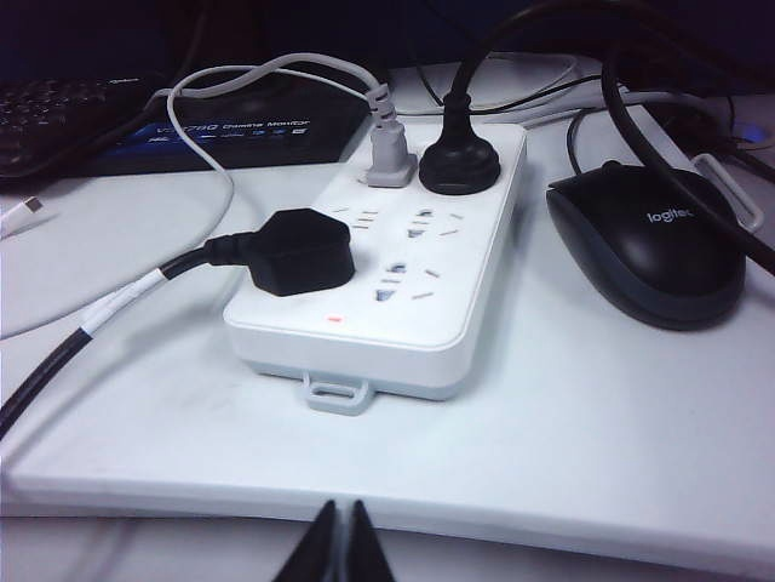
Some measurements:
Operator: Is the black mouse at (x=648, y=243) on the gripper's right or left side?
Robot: Right.
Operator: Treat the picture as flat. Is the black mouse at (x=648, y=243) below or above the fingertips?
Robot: Above.
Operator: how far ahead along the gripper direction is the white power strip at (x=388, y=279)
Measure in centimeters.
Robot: 12 cm.
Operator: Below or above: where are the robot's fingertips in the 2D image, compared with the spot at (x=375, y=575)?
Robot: Above.
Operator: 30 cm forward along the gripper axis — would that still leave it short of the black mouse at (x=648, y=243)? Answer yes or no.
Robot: No.
